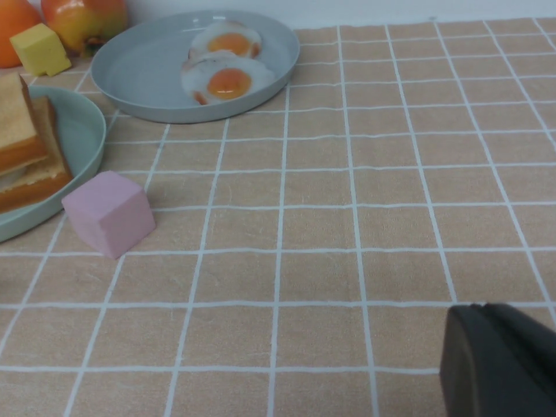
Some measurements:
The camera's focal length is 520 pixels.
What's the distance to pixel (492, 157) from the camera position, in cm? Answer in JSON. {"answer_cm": 37.2}
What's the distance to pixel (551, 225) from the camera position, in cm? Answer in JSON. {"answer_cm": 32.0}
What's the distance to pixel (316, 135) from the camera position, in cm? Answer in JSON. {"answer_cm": 40.6}
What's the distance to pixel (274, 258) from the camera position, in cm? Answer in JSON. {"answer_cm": 31.3}
